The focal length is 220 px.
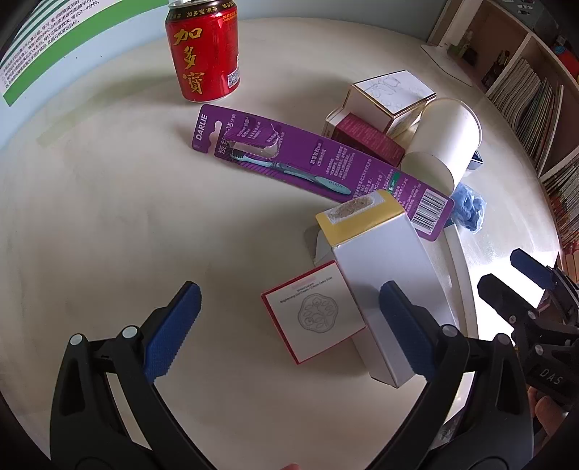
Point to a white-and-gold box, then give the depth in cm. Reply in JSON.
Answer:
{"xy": [394, 96], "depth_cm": 16.1}

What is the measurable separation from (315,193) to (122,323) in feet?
0.606

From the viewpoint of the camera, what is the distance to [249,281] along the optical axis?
0.479ft

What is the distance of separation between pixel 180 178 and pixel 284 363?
0.162 meters

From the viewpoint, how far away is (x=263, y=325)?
13.7 cm

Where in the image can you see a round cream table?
(90, 217)

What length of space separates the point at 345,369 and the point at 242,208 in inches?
5.50

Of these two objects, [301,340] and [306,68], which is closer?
[301,340]

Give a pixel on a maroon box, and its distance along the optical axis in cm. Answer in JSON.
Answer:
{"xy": [369, 139], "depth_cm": 16.2}

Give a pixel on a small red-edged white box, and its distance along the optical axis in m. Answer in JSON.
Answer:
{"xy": [313, 312], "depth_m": 0.101}

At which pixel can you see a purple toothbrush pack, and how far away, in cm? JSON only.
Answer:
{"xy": [307, 162], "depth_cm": 16.6}

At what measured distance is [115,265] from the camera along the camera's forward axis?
136 millimetres

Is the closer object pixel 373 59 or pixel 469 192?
pixel 469 192

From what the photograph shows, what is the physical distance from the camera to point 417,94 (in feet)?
0.559

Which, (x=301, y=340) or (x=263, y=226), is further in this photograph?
(x=263, y=226)

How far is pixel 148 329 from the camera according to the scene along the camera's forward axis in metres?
0.067

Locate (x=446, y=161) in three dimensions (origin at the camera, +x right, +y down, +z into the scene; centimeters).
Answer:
(11.8, -5.0, 13.5)

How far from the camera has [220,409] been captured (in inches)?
4.39

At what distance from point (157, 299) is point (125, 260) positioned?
0.043 metres

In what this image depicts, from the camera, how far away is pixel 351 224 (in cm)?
13.0

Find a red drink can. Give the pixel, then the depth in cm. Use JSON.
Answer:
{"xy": [202, 50], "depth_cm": 13.3}

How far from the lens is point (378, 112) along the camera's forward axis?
0.156 m

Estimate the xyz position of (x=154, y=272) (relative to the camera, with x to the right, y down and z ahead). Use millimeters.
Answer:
(-99, 33, 139)
